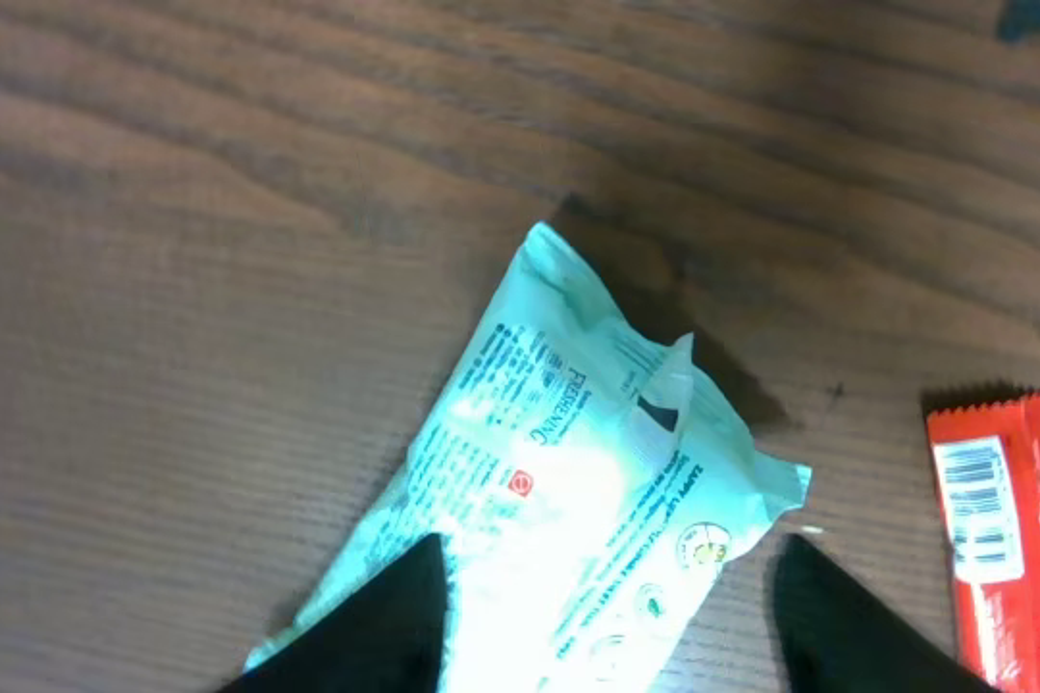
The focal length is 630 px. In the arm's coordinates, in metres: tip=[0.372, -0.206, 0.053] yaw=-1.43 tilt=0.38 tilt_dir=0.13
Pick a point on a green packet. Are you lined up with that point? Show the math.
Green packet: at (586, 474)
Spot straight below the gripper: (598, 496)
Offset right in the image ~ -0.002 m
Offset up in the image ~ 0.004 m
Image right, in the arm's axes = (cos(yaw), sin(yaw)) = (cos(-1.43), sin(-1.43)) = (0.140, -0.990)
Image up, in the arm's axes = (-sin(yaw), cos(yaw)) = (0.990, 0.140)
Move = offset right * image right + offset up * image up = -0.002 * (0.140, -0.990) + 0.004 * (0.990, 0.140) = (0.004, 0.003) m
Goal = tip + move = (0.372, -0.206) + (0.004, 0.003) = (0.376, -0.203) m
Distance to move = sqrt(0.004**2 + 0.003**2) = 0.005 m
Lined up (within 0.02 m)? 0.005 < 0.02, so yes
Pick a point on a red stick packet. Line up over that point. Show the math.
Red stick packet: at (996, 468)
Spot straight below the gripper: (598, 496)
Offset right in the image ~ 0.092 m
Offset up in the image ~ 0.003 m
Image right, in the arm's axes = (cos(yaw), sin(yaw)) = (cos(-1.43), sin(-1.43)) = (0.140, -0.990)
Image up, in the arm's axes = (-sin(yaw), cos(yaw)) = (0.990, 0.140)
Move = offset right * image right + offset up * image up = 0.092 * (0.140, -0.990) + 0.003 * (0.990, 0.140) = (0.016, -0.091) m
Goal = tip + move = (0.372, -0.206) + (0.016, -0.091) = (0.388, -0.297) m
Distance to move = sqrt(0.016**2 + (-0.091)**2) = 0.092 m
Lined up before the move (within 0.02 m)? 0.092 >= 0.02, so no
